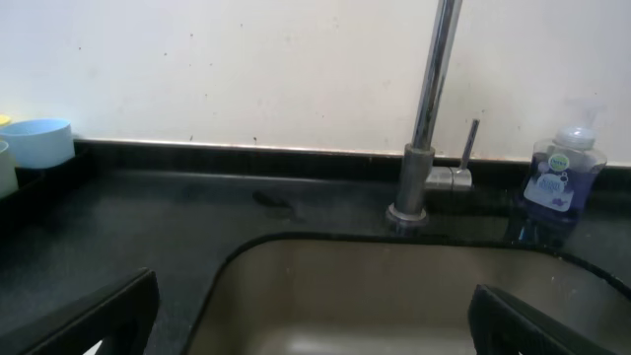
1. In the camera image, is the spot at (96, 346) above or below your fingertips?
Below.
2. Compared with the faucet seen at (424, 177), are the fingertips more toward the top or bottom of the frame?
Bottom.
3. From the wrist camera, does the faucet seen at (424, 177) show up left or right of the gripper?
Right.
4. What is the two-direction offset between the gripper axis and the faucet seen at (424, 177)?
Right by 132 millimetres, then down by 110 millimetres.
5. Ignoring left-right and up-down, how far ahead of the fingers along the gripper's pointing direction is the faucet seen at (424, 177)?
Around 289 millimetres.
